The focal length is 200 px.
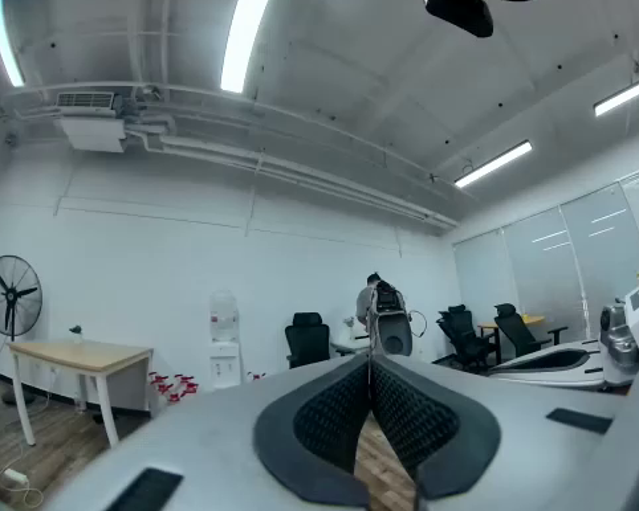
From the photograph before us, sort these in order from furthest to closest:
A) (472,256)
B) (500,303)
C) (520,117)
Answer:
(472,256)
(500,303)
(520,117)

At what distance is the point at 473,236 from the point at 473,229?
13.7cm

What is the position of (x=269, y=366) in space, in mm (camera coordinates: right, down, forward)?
(-584, 1207, 2080)

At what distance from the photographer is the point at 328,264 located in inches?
106.40

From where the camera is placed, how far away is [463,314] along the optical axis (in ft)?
9.453

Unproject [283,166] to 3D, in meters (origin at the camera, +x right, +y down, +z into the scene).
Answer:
(-0.433, -0.999, 2.189)

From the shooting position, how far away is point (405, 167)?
3.223 metres

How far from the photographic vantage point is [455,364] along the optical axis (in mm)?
2670

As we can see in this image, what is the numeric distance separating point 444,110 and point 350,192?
1.871 meters

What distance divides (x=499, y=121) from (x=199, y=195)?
13.670ft

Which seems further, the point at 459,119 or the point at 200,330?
the point at 459,119

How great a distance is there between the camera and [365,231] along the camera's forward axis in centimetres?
312.4

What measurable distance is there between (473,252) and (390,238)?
68.18 inches

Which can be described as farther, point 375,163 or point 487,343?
point 375,163

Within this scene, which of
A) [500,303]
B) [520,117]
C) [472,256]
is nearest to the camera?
[520,117]

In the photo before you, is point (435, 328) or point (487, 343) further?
point (435, 328)

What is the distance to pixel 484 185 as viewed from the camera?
2.933 metres

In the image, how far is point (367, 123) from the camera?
2.456 meters

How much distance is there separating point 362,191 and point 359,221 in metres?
0.641

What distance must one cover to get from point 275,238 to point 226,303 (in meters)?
0.971

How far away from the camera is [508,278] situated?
243.6cm

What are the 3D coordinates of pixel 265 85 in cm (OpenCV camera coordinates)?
(-75.9, -208.1, 208.7)

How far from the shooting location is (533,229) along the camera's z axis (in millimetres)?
2074
